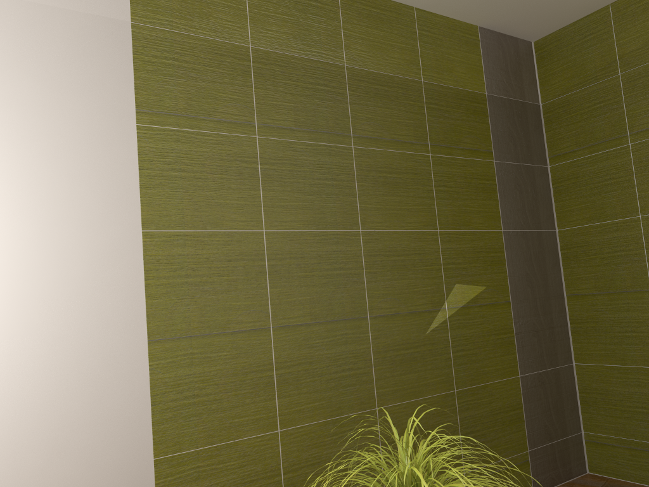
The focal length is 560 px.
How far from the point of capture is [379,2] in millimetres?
2980

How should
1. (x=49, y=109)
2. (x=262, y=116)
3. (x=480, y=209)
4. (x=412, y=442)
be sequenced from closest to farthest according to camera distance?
(x=412, y=442)
(x=49, y=109)
(x=262, y=116)
(x=480, y=209)

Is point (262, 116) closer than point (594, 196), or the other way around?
point (262, 116)

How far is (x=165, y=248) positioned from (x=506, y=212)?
6.77 feet

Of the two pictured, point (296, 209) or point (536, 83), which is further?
point (536, 83)

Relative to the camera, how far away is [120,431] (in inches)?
78.4

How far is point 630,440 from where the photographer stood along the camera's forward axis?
10.5ft

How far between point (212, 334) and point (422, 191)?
53.9 inches

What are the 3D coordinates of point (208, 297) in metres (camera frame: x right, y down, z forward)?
(-0.46, 0.22, 2.24)

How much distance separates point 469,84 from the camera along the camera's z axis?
3294 mm

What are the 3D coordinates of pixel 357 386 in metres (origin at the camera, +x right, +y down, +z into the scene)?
(0.15, 0.65, 2.57)

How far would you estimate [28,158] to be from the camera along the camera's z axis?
194cm

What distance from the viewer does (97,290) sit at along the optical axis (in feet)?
6.60

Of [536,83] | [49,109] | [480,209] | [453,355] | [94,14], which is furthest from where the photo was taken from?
[536,83]

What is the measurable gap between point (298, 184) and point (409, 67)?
1023 mm

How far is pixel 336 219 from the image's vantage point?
8.65 feet

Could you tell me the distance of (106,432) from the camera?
6.45 feet

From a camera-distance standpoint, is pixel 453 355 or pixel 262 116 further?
pixel 453 355

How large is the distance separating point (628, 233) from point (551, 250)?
1.49 ft

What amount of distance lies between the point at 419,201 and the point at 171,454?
1701mm

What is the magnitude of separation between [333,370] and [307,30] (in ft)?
5.26

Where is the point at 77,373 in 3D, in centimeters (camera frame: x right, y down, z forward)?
(-85, 45, 194)

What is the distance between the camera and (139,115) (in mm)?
2180
